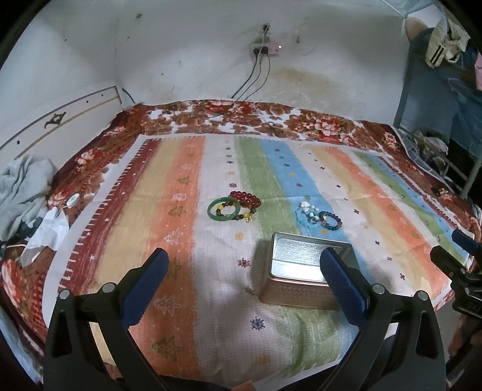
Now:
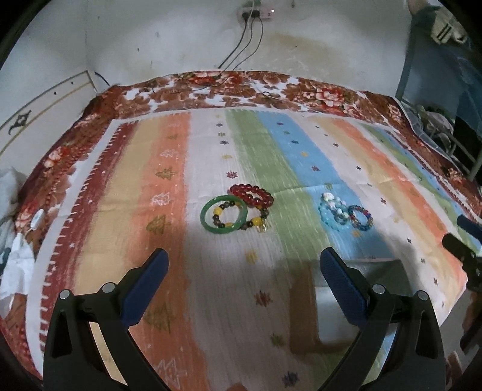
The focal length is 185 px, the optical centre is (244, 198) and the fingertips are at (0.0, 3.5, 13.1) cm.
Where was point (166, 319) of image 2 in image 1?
[174, 268]
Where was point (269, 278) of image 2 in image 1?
[249, 250]
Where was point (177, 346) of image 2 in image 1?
[178, 286]
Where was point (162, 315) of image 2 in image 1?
[172, 266]
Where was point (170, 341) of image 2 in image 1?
[174, 284]
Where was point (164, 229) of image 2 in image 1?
[181, 214]
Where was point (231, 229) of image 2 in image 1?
[228, 219]
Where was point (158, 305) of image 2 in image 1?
[170, 259]
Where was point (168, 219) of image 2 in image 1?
[184, 209]
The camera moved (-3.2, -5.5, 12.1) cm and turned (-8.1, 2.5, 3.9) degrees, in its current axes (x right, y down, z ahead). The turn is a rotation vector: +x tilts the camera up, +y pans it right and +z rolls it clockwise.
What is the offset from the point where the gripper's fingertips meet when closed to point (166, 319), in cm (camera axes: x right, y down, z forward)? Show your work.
Same point in image 1: (174, 268)
Lens distortion: too large to triangulate
Estimated depth ≈ 16.7 cm
Right of the camera ≈ -9.0 cm
Down from the camera ≈ 14.0 cm
From the fingertips = (right, down, depth) - fingertips = (-9.0, 14.0, 16.7) - (0.0, 3.5, 13.1) = (-9.0, 10.5, 3.6) cm
Is that point where the fingertips would close? no
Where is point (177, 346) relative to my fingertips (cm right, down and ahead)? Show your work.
Same point in image 1: (178, 286)
Lens distortion: too large to triangulate
Estimated depth ≈ 14.5 cm
Right of the camera ≈ -7.4 cm
Down from the camera ≈ 16.2 cm
From the fingertips = (right, down, depth) - fingertips = (-7.4, 16.2, 14.5) - (0.0, 3.5, 13.1) = (-7.4, 12.7, 1.4) cm
Is that point where the fingertips would close? no
